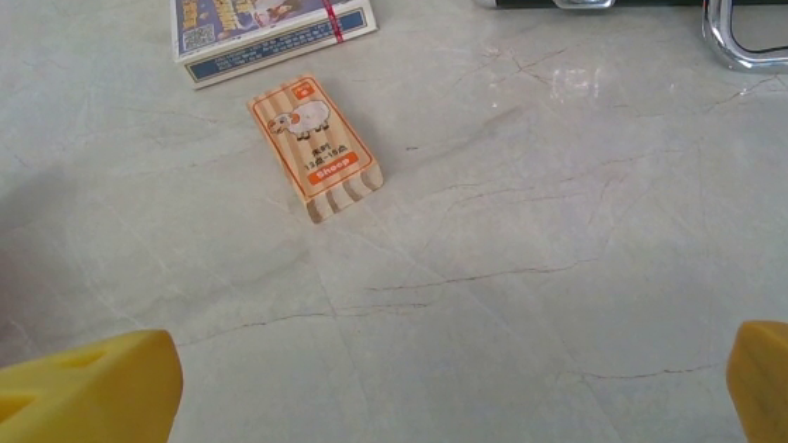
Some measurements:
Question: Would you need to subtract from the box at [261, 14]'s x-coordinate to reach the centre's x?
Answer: no

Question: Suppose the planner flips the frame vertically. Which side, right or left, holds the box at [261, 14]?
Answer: left

